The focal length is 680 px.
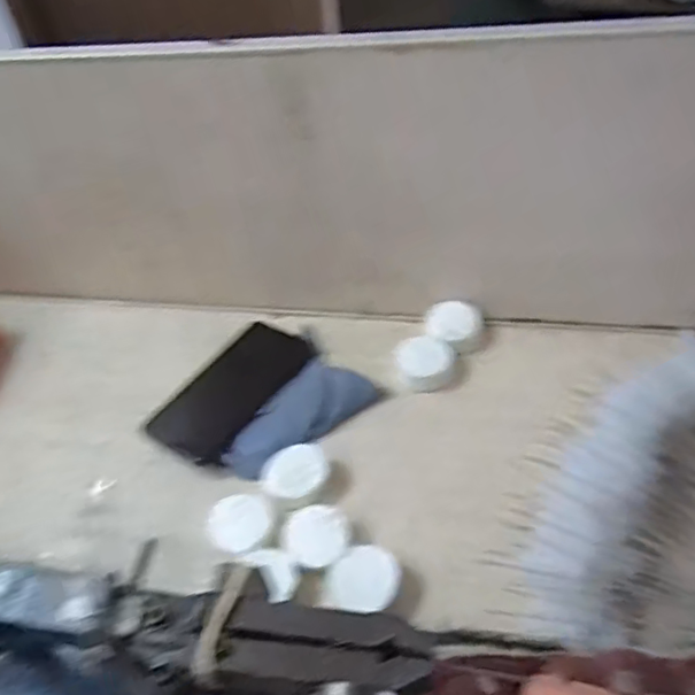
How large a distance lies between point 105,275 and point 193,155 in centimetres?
18.2

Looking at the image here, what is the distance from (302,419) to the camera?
0.582 meters

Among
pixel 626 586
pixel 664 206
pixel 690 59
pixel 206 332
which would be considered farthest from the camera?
pixel 206 332

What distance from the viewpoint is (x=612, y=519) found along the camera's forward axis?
46.5 centimetres

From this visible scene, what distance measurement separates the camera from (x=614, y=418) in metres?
0.500

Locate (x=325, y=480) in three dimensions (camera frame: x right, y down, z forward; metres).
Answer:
(-0.017, 0.104, 0.532)

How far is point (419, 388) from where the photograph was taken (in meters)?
0.591

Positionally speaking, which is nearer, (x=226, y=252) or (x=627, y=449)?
(x=627, y=449)

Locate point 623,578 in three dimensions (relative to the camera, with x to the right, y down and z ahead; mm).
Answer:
(183, 153, 453)

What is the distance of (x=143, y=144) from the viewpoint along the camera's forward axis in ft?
1.959

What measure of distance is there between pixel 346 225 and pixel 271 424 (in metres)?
0.188

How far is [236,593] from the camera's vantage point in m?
0.329

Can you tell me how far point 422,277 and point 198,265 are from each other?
0.215m

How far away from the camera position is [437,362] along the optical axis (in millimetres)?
599

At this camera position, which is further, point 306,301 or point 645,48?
point 306,301

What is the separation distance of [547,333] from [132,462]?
388 millimetres

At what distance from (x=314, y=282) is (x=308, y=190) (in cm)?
9.3

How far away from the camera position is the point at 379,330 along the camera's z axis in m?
0.654

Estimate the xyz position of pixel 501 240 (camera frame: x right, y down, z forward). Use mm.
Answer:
(136, -94, 599)

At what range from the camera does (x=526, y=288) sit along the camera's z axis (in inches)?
24.32

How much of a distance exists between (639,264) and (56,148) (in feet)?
1.801

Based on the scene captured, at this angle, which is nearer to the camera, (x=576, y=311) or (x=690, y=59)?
(x=690, y=59)

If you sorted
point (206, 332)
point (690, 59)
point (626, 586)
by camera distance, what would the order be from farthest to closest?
point (206, 332)
point (690, 59)
point (626, 586)
